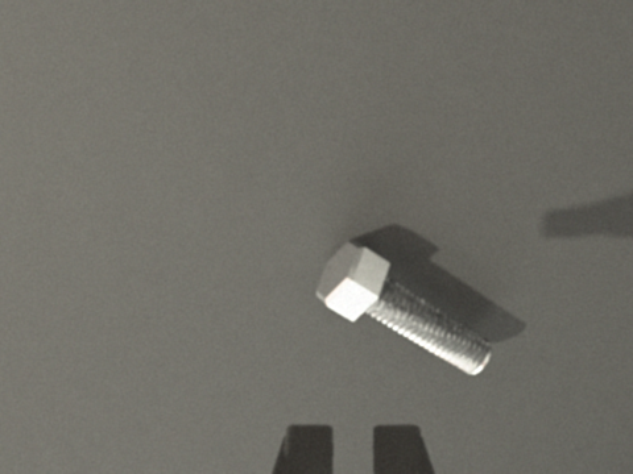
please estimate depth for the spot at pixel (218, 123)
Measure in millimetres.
158 millimetres or so.

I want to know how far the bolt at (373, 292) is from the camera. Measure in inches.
I'd estimate 6.5 inches.

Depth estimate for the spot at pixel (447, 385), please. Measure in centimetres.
Around 20.2 centimetres.

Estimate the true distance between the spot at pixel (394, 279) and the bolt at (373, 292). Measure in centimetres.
~1.8 centimetres

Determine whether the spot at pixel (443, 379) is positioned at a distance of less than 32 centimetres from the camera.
Yes

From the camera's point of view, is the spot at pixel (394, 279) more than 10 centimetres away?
Yes

